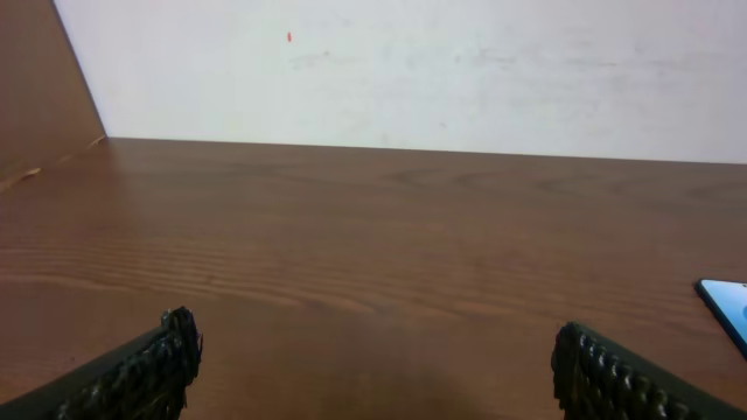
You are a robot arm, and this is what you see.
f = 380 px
Query: Tell me how far into the scene the phone located at (721, 293) sits, measured from the camera. Tell me briefly.
Result: Depth: 324 mm.
Query: Which way should the end effector shift to line up with the phone located at (721, 293), left or right? Tell me briefly.
Result: My answer: right.
